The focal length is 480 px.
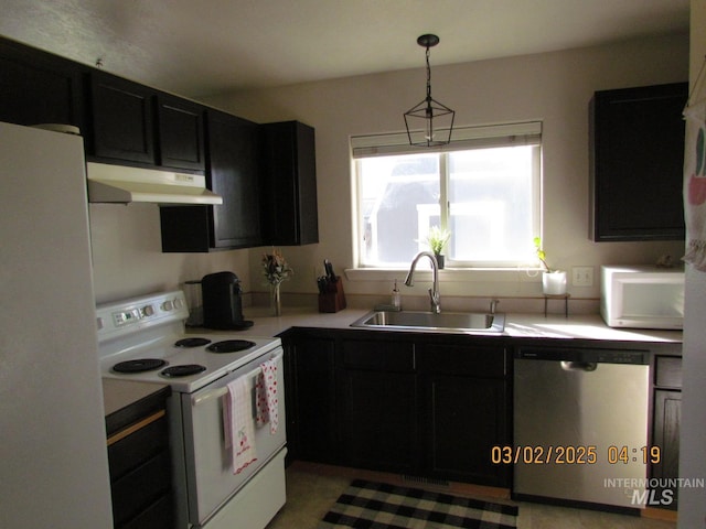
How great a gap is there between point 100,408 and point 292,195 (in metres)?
1.95

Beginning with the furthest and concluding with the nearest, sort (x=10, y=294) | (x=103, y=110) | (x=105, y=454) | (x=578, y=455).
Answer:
(x=578, y=455)
(x=103, y=110)
(x=105, y=454)
(x=10, y=294)

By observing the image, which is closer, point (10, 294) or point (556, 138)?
point (10, 294)

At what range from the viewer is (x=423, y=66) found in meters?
2.93

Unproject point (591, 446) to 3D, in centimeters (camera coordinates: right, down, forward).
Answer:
(112, 86, 226)

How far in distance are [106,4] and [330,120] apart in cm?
150

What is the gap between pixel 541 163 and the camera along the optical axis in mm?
2852

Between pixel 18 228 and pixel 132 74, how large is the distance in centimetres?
212

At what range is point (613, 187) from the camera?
2.46 meters

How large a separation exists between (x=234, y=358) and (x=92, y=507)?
3.02ft

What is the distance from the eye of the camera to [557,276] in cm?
271

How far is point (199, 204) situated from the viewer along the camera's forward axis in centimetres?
234

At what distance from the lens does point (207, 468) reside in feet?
5.98

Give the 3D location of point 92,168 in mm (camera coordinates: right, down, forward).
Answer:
(-981, -363, 1812)

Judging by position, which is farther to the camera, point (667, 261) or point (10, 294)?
point (667, 261)

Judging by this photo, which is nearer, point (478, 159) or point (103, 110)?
point (103, 110)

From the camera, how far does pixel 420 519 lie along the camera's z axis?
230 centimetres

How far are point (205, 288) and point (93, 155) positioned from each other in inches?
40.2

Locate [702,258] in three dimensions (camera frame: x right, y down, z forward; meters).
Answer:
(0.86, -0.01, 1.18)

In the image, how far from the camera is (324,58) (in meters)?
2.74

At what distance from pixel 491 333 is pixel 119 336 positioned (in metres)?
1.76

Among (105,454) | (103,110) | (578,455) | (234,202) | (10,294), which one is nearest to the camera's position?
(10,294)

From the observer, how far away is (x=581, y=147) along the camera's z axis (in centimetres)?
273
